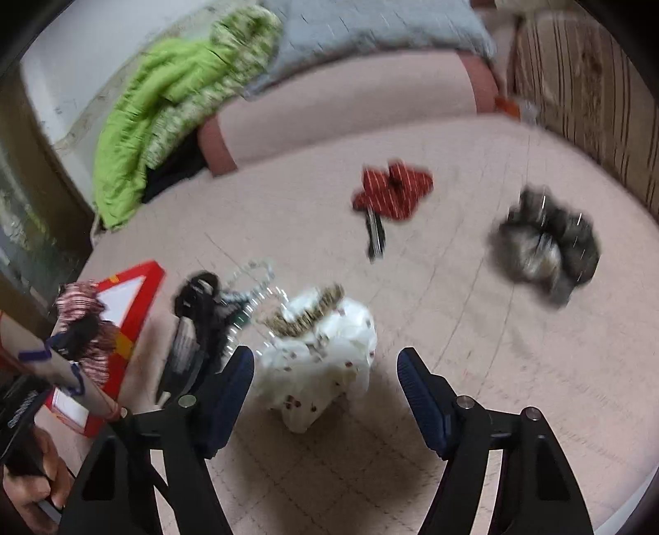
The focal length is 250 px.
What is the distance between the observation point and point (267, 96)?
468 millimetres

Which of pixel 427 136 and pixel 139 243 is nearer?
pixel 427 136

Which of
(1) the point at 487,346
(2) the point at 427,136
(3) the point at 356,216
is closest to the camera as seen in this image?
(1) the point at 487,346

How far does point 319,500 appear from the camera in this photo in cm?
11.1

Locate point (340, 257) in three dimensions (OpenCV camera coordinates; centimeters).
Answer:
(1.5, -2.7, 24.8)

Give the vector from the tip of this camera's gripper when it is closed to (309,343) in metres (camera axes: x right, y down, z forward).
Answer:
(-0.011, 0.001, 0.027)

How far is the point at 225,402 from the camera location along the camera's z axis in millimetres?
72

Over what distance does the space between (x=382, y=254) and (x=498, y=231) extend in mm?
126

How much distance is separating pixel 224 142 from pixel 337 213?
0.45m

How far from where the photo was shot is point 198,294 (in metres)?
0.19

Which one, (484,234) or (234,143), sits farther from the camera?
(234,143)

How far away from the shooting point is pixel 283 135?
0.52 metres

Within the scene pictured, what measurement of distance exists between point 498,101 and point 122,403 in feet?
2.97

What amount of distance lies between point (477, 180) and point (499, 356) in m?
0.24

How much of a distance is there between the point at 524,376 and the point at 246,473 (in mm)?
199

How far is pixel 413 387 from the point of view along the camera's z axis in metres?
0.09

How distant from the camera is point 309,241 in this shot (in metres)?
0.28

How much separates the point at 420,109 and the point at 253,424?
647 millimetres

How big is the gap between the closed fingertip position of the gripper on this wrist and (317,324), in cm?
3.4

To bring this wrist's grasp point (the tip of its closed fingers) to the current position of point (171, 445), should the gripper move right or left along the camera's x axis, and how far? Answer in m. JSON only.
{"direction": "left", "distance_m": 0.043}

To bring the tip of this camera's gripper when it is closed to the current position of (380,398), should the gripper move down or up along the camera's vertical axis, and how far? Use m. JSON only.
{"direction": "down", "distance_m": 0.037}

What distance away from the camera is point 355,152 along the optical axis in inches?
16.06

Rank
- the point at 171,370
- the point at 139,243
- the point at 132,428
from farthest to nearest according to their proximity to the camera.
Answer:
1. the point at 139,243
2. the point at 171,370
3. the point at 132,428

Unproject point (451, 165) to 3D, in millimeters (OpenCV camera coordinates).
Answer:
(181, -170, 300)

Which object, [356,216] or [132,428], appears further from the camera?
[356,216]

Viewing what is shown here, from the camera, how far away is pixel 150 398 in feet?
0.63

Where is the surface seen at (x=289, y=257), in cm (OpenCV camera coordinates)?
(-3.8, -2.8, 26.8)
